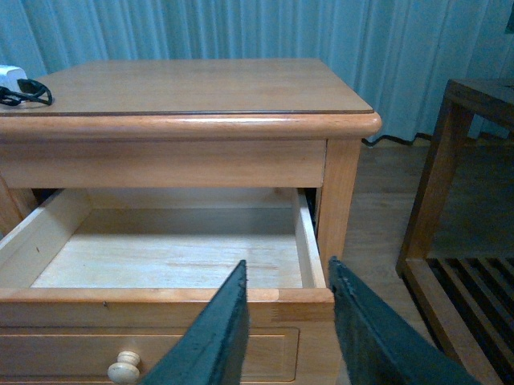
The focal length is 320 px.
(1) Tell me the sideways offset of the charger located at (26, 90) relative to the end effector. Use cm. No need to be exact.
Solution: Left 26 centimetres.
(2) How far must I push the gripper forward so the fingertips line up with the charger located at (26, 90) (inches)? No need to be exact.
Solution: Around 11 inches.
